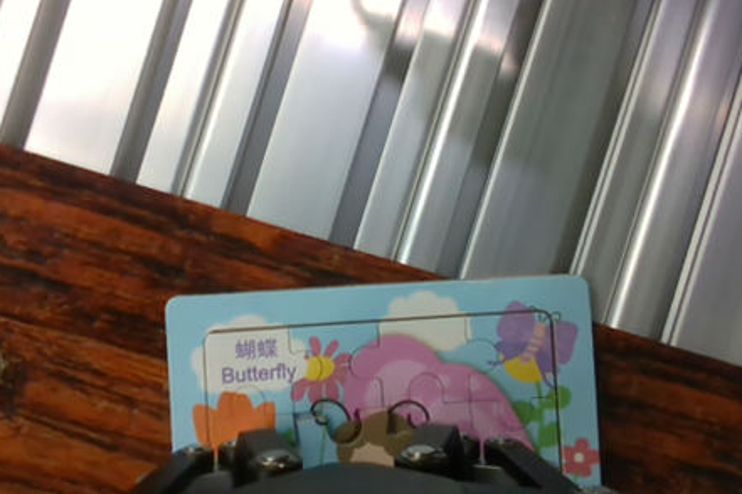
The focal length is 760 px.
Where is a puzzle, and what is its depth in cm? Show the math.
Pixel: (328, 365)
Endpoints: (172, 400), (593, 379)
Size in the image = sqrt((593 - 172)^2 + (400 - 379)^2) = 422 px
Physical size: about 14.7 cm
Depth = focal length * physical size / size in the image = 760 * 14.7 / 422 = 26.5 cm
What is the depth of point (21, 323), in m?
0.264
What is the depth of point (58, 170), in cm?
26.5
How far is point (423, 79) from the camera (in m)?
0.273
